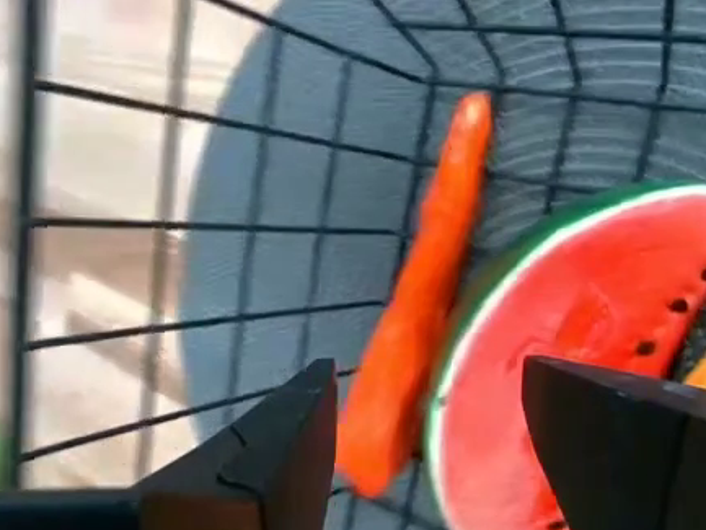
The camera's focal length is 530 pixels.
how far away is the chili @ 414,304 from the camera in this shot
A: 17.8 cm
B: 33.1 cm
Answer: A
